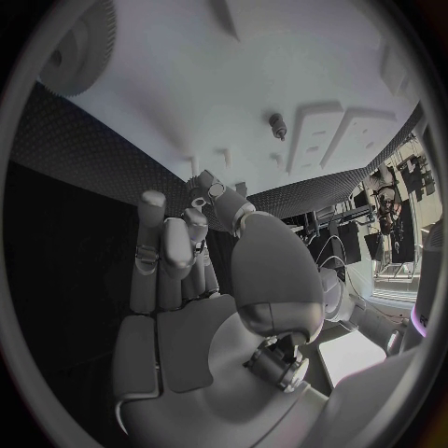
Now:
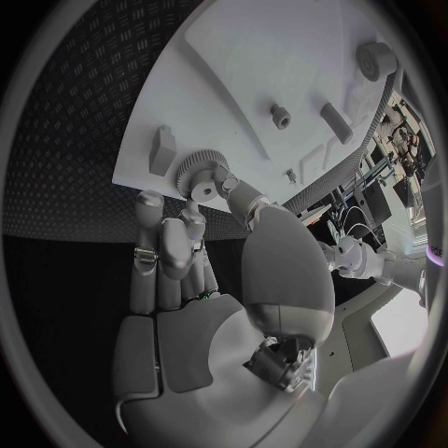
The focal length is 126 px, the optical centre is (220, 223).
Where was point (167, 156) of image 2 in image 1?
moved
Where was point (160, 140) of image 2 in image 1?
moved
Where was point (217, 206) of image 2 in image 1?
[126, 132]
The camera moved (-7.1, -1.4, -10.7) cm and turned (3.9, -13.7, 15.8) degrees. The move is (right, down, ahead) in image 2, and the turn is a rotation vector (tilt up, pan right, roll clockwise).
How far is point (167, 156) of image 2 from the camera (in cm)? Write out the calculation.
Same point in image 1: it moved, so can't triangulate
Depth by eye ≈ 7.2 cm
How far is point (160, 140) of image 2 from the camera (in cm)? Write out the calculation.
Same point in image 1: it moved, so can't triangulate
Depth by eye ≈ 6.7 cm
